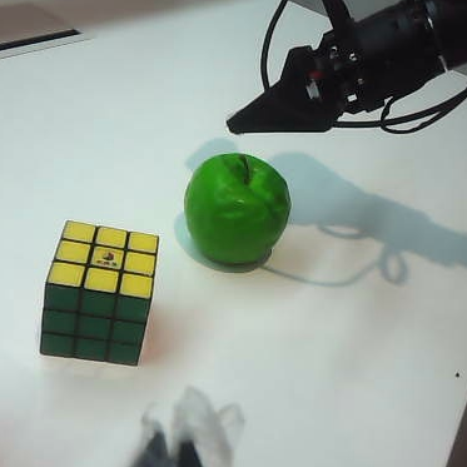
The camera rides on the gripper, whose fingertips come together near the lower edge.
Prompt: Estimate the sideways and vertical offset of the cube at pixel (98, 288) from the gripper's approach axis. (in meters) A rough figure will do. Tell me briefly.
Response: Go 0.06 m to the left and 0.10 m down.

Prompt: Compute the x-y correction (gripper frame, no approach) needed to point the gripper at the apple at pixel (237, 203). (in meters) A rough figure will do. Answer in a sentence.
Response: Move the gripper 0.02 m to the right and 0.09 m down.

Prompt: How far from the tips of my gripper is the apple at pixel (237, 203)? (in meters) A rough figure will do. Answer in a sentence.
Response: The straight-line distance between the gripper tips and the apple at pixel (237, 203) is 0.30 m.

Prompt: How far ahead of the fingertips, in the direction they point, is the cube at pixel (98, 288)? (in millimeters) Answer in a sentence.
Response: For the fingertips to be even with the cube at pixel (98, 288), the arm must advance 186 mm.

